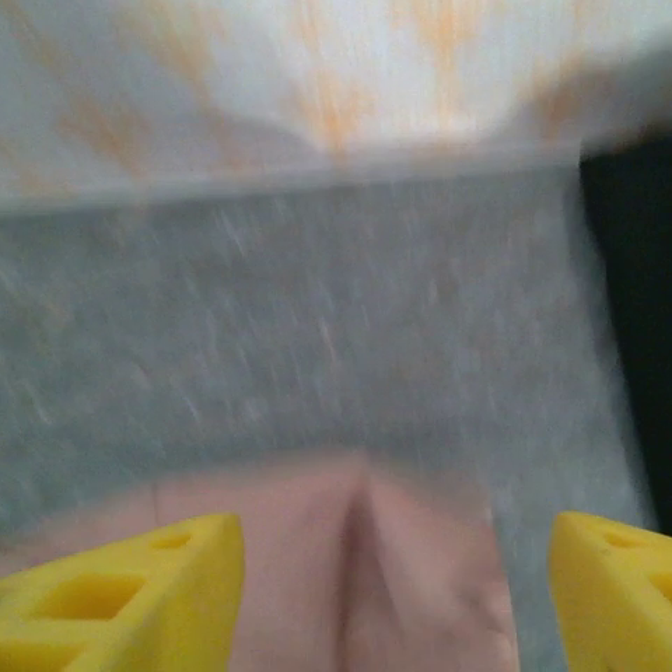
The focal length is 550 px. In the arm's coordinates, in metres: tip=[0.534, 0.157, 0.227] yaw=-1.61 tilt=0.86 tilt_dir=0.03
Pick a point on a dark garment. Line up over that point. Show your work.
Dark garment: pixel (636, 189)
Going straight down, the gripper lands at: (430, 556)
Error right in the image: about 0.122 m
Error up in the image: about 0.187 m
Image right, in the arm's axes = (cos(yaw), sin(yaw)) = (cos(-1.61), sin(-1.61)) = (-0.039, -0.999)
Image up, in the arm's axes = (-sin(yaw), cos(yaw)) = (0.999, -0.039)
Move = error right * image right + error up * image up = 0.122 * (-0.039, -0.999) + 0.187 * (0.999, -0.039) = (0.182, -0.129) m
New position = tip + move = (0.534, 0.157) + (0.182, -0.129) = (0.716, 0.028) m
Distance to move = sqrt(0.182^2 + (-0.129)^2) = 0.223 m
Lined up already (within 0.02 m)? 0.223 >= 0.02, so no
